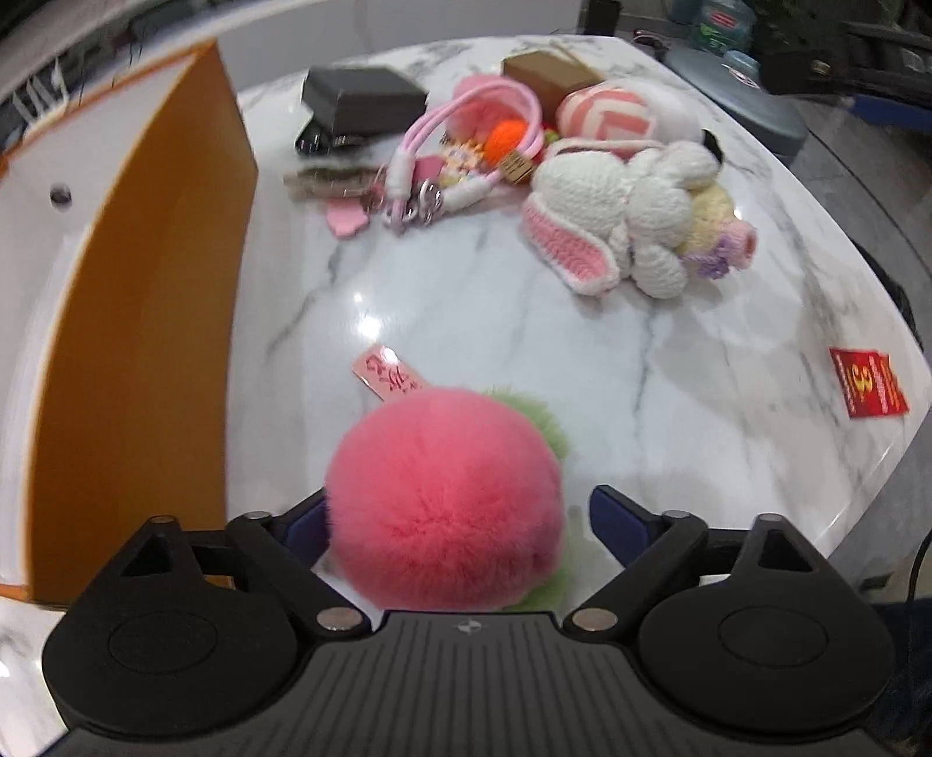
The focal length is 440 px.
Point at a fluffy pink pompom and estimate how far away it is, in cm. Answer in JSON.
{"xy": [446, 495], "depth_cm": 11.6}
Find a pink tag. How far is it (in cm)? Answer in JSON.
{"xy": [388, 380], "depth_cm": 20.1}
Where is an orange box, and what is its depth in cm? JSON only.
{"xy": [140, 326], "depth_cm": 11.2}
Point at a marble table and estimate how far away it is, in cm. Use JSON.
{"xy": [478, 326], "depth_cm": 21.6}
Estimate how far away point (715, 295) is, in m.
0.236
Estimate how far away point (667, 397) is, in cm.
20.7
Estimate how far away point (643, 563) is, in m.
0.076
